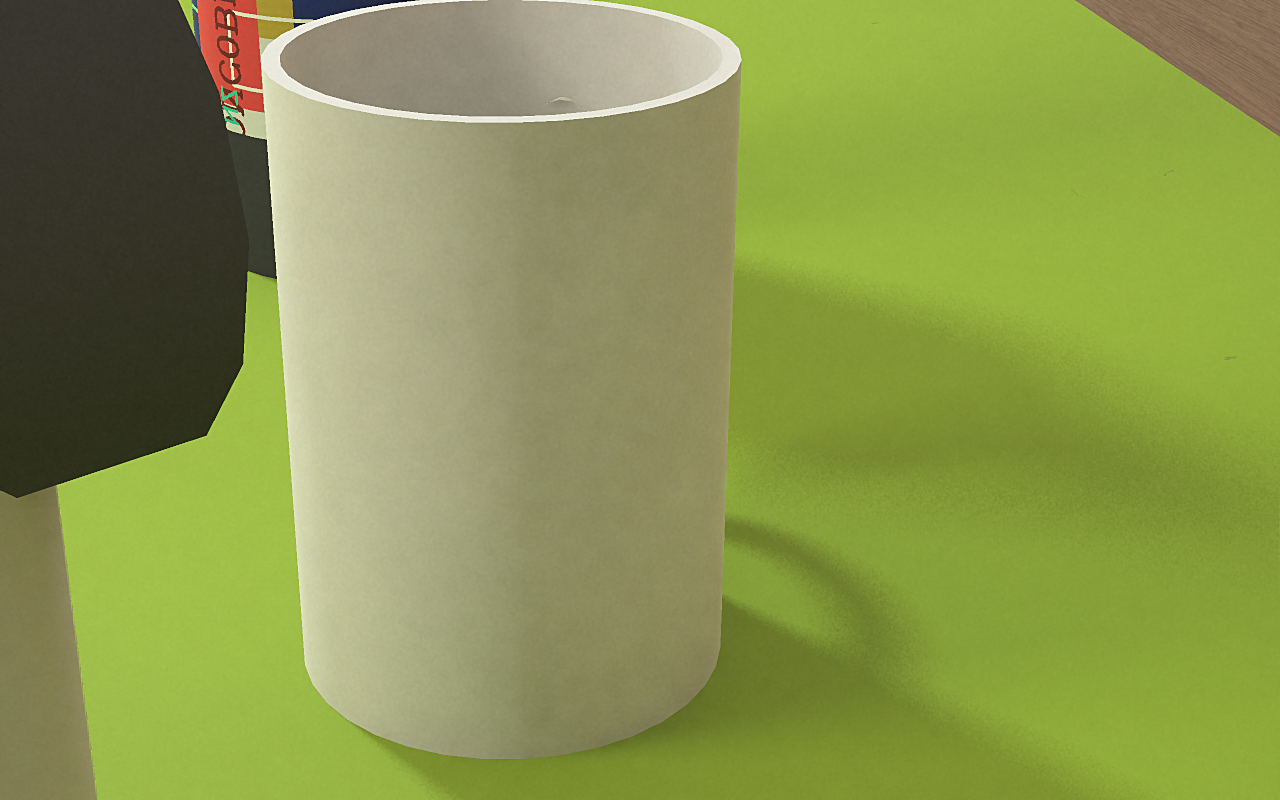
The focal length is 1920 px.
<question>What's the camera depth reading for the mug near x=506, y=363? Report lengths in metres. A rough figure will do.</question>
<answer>Close to 0.30 metres.</answer>
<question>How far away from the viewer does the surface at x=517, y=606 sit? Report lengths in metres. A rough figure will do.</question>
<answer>Approximately 0.32 metres.</answer>
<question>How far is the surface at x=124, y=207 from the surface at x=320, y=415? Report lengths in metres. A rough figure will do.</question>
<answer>The distance is about 0.15 metres.</answer>
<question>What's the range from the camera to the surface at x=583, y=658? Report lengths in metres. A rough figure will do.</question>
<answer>Maybe 0.32 metres.</answer>
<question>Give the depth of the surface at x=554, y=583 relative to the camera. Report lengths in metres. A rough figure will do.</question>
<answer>0.32 metres or so.</answer>
